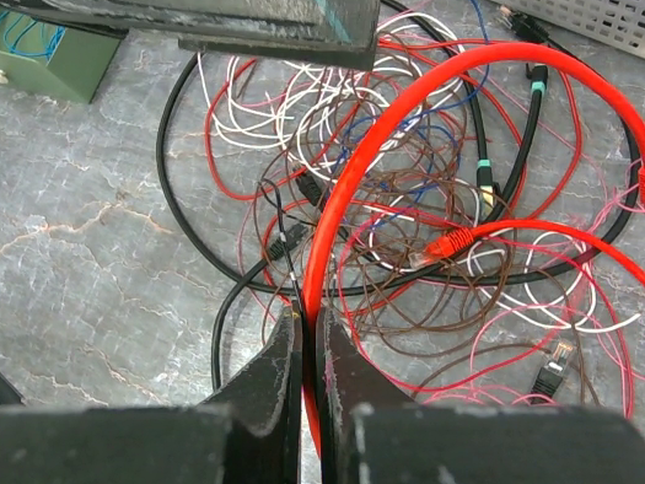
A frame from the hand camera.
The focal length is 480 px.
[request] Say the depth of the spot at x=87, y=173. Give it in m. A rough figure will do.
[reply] Around 0.45 meters.
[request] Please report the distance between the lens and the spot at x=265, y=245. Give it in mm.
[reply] I'd say 380 millimeters.
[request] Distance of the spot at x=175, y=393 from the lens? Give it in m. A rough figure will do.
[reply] Approximately 0.36 meters.
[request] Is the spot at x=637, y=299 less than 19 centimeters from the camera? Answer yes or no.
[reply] No.
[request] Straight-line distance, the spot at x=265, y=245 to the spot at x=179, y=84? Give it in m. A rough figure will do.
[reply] About 0.19 meters, straight-line.
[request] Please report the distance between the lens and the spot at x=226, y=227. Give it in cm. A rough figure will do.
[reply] I'd say 40 centimeters.
